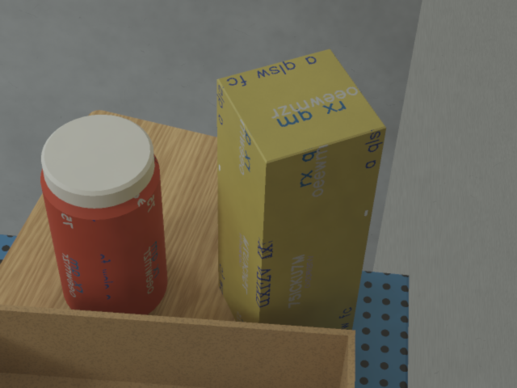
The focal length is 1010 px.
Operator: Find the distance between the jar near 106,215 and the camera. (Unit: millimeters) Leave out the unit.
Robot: 595
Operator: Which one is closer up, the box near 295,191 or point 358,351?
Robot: box near 295,191
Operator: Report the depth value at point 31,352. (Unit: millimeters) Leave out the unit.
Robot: 636
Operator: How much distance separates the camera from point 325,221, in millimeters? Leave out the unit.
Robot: 581
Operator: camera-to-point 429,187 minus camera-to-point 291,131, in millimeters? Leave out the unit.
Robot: 1493
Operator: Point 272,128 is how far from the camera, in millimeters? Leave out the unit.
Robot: 538
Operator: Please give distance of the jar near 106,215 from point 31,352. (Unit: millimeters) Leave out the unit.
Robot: 110
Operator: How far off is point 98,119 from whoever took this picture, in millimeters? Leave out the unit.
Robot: 622
